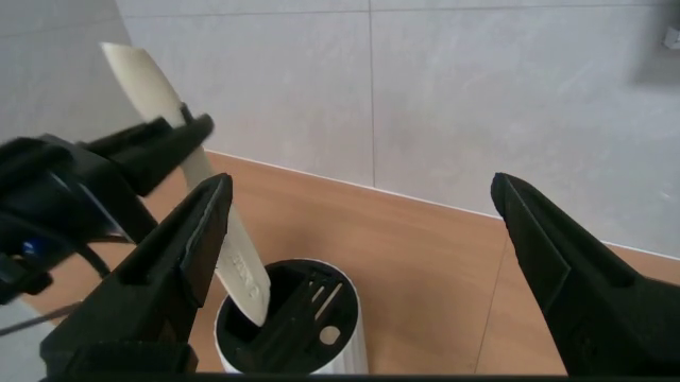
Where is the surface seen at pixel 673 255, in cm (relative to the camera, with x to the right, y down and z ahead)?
(61.2, 12.0, 63.1)

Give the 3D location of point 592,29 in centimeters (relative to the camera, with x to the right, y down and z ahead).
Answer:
(38.1, -24.0, 51.7)

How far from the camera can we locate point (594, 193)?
63.8 cm

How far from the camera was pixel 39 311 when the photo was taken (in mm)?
626

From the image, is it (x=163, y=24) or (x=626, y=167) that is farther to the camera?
(x=163, y=24)

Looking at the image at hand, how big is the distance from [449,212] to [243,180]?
54.4 centimetres

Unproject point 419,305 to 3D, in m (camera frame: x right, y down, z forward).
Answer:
(0.136, 0.193, 0.579)

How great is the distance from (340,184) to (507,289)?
0.461 m

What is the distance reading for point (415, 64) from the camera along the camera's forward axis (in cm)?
66.7

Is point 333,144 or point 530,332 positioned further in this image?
point 333,144

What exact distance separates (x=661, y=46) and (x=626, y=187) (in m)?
0.236

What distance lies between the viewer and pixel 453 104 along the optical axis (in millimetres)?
674

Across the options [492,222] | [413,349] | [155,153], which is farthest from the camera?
[492,222]

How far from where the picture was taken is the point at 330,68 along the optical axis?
759 mm

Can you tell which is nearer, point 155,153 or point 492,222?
point 155,153

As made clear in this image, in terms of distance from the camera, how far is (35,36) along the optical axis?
0.840 m

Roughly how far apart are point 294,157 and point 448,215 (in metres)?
0.433

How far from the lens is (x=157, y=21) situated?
93.7 cm

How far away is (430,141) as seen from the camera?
737 millimetres

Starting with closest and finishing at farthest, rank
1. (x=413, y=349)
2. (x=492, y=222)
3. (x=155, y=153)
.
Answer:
1. (x=155, y=153)
2. (x=413, y=349)
3. (x=492, y=222)

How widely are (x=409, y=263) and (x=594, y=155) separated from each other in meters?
0.375

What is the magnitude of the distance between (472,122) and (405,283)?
334mm

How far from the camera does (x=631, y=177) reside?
59.5 centimetres
